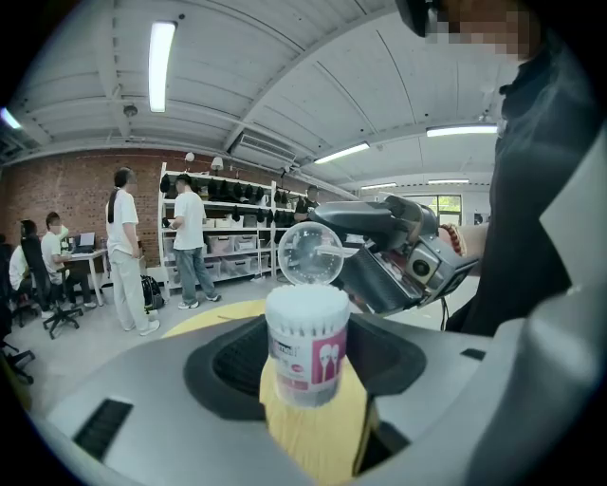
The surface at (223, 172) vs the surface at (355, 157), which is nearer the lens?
the surface at (223, 172)

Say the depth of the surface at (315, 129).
2.25 m

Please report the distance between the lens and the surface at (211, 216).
2.40 m

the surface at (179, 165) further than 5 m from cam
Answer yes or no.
no

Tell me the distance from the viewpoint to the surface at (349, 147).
2.28 m

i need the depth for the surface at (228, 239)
2.18 m

